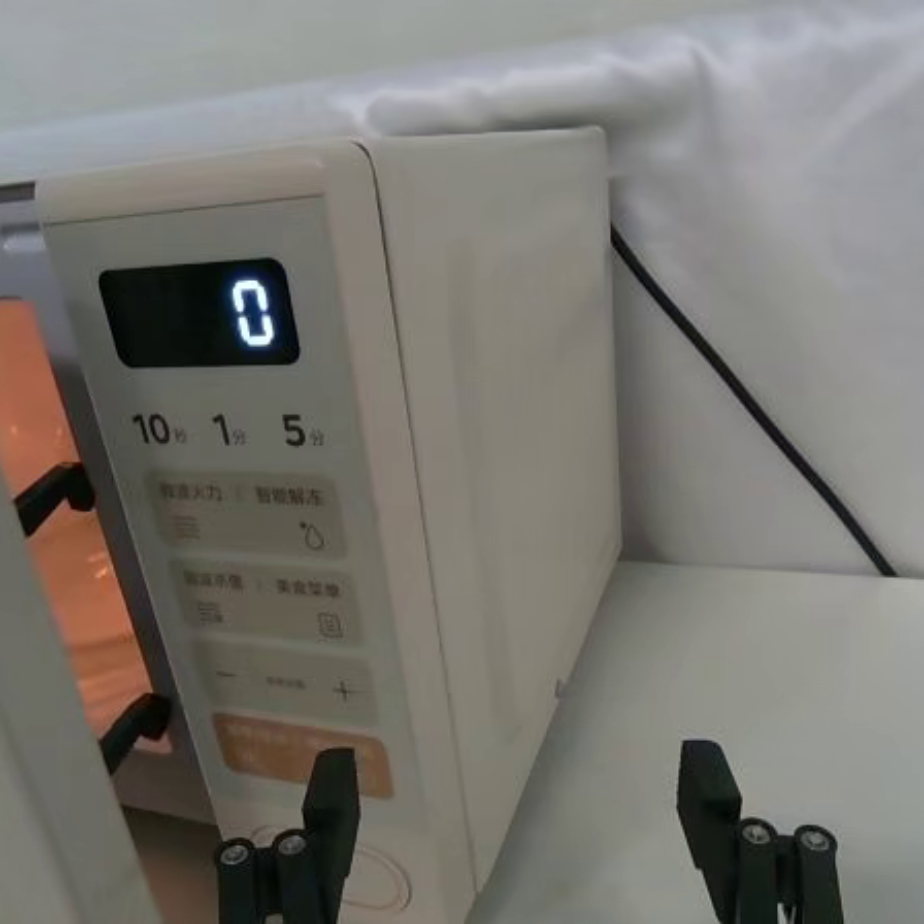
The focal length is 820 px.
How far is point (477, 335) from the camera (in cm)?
24.5
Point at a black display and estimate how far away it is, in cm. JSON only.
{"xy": [213, 314], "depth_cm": 18.8}
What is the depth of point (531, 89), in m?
0.411
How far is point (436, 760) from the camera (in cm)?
23.4
